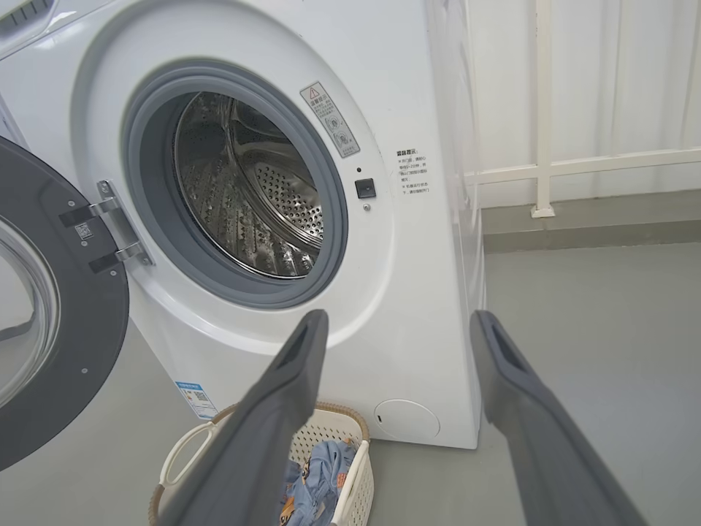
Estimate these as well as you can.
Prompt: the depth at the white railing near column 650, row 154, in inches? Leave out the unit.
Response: 34.2

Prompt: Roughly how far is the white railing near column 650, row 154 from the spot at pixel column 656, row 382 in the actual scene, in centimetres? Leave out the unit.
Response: 65.5

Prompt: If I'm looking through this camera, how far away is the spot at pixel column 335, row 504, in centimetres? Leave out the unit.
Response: 44.9

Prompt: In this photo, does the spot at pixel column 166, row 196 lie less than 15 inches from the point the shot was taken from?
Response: No.

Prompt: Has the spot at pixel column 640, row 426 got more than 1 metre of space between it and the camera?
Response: No.

